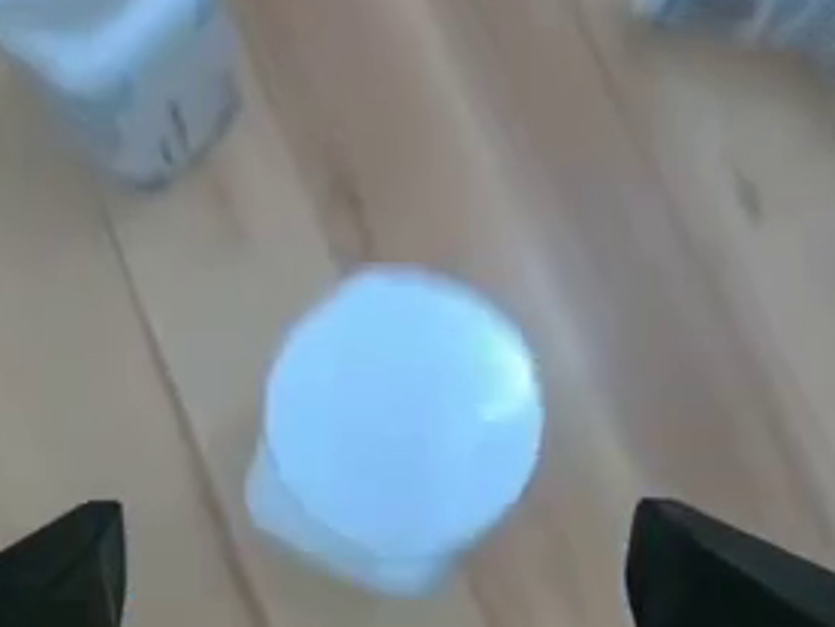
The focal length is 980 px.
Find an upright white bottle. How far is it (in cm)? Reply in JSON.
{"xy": [393, 441], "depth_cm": 13.8}
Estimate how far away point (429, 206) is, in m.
0.23
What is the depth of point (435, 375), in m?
0.14
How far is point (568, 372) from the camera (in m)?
0.22
